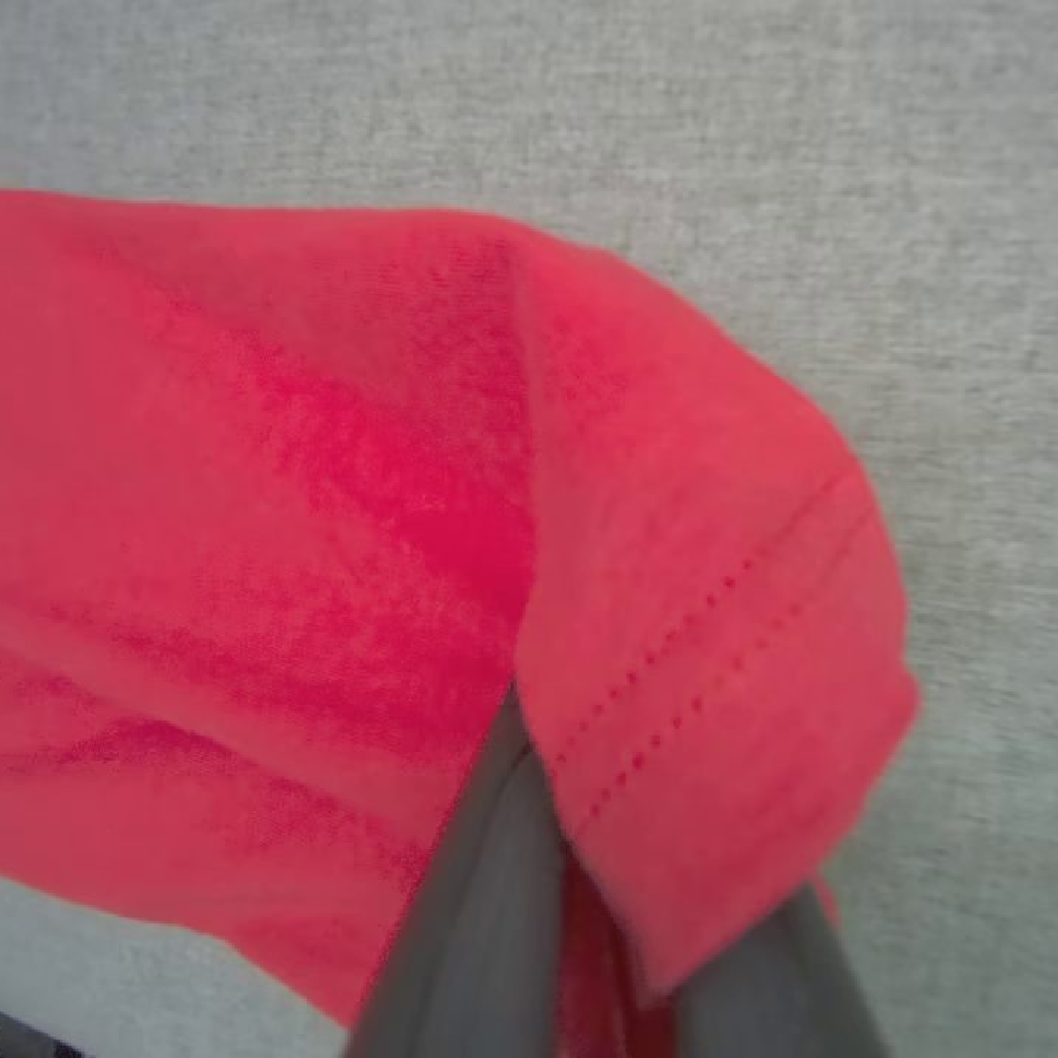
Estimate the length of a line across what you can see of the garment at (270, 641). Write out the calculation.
Physical size ≈ 14.5 cm
Opposite edges: (254, 959), (294, 211)
Size in pixels = sqrt((294 - 254)^2 + (959 - 211)^2) = 749 px
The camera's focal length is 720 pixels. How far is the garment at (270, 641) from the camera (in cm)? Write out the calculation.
Depth = focal length * physical size / size in pixels = 720 * 14.5 / 749 = 13.9 cm
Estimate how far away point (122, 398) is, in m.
0.14
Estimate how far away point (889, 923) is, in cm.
11.1
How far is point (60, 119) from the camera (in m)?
0.14
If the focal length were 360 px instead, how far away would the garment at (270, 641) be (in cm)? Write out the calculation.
Depth = focal length * physical size / size in pixels = 360 * 14.5 / 749 = 7.0 cm
